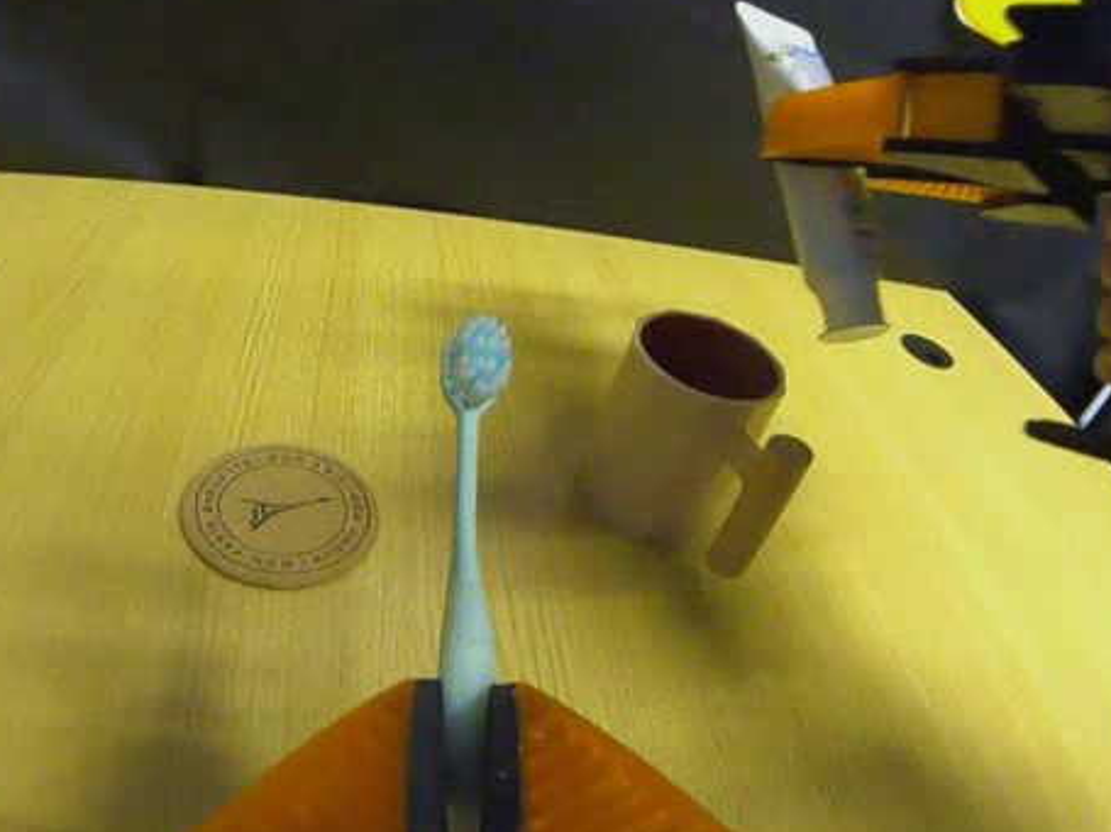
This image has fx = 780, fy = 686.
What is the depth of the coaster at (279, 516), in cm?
34.7
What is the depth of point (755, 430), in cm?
31.9
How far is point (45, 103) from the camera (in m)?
0.50
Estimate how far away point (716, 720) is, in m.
0.28
